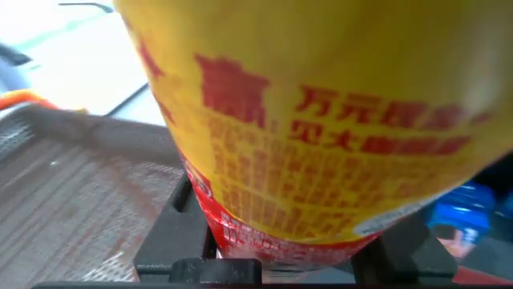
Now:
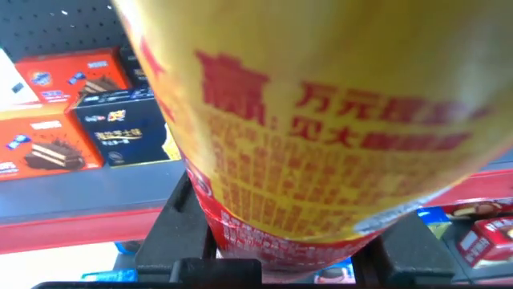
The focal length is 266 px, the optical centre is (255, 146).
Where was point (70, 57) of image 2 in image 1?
out of view
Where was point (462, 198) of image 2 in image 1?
out of view
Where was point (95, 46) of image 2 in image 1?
out of view
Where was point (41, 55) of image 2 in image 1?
out of view
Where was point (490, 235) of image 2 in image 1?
out of view
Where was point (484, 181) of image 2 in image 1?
out of view
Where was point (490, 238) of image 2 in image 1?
out of view
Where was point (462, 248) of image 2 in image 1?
out of view
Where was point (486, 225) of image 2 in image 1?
out of view
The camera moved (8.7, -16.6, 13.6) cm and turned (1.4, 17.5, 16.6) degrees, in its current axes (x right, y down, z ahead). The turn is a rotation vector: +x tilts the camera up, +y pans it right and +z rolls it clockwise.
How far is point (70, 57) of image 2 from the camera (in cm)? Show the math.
In image 1: out of view, so can't triangulate
Depth by eye ≈ 43.2 cm
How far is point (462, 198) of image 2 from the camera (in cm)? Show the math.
In image 1: out of view, so can't triangulate
Depth by eye ≈ 33.4 cm
